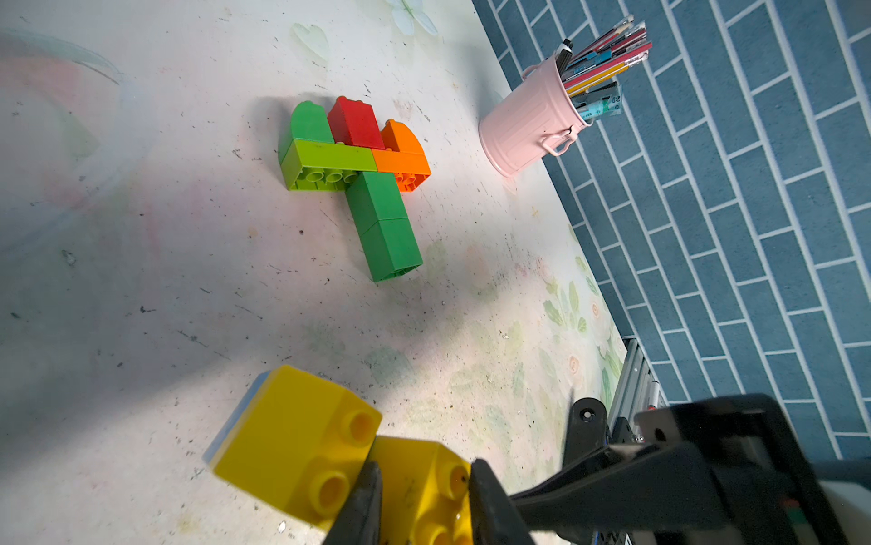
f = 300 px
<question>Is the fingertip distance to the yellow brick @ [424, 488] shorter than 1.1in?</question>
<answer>Yes.</answer>
